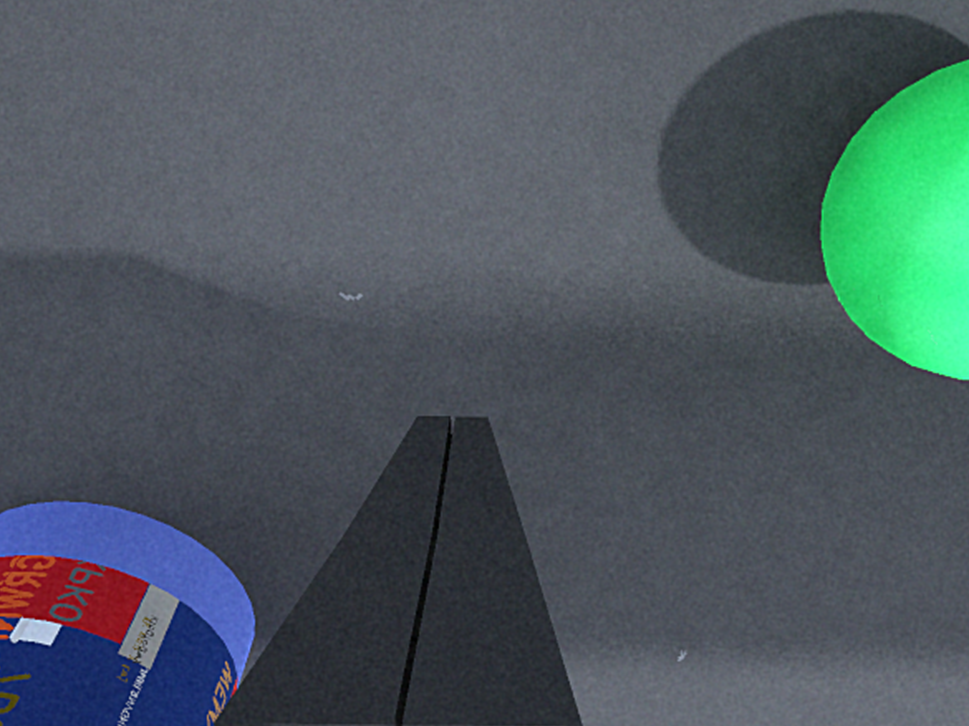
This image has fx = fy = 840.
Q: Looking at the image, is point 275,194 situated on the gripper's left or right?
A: left
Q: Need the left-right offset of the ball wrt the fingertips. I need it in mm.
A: right: 59 mm
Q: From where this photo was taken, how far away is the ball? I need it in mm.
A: roughly 98 mm
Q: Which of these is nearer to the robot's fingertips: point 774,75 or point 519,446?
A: point 519,446
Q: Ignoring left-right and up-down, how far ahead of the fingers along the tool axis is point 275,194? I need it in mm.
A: roughly 26 mm
